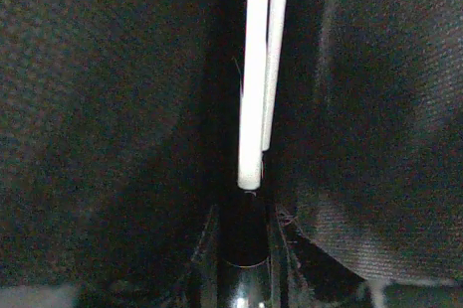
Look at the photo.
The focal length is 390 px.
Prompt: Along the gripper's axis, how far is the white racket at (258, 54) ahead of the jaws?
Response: Estimated 25 millimeters.

